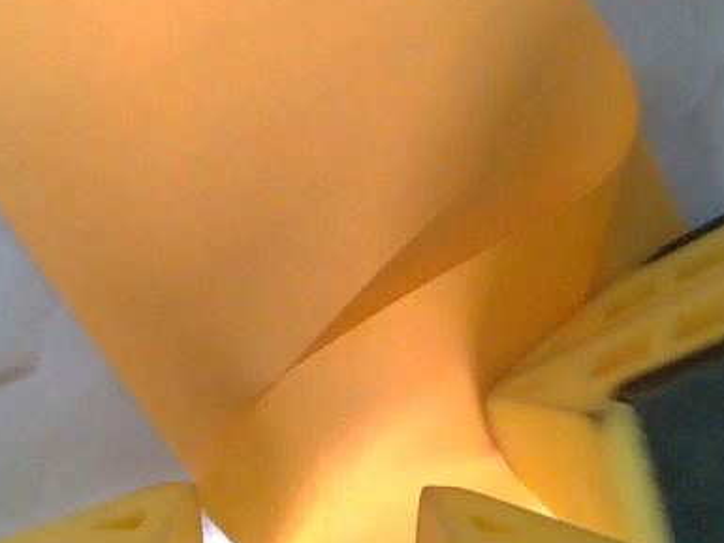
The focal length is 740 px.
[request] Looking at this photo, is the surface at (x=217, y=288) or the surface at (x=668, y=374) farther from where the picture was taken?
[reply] the surface at (x=217, y=288)
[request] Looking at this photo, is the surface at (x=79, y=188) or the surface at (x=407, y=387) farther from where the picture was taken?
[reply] the surface at (x=407, y=387)
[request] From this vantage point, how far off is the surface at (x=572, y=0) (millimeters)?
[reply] I'd estimate 128 millimeters.
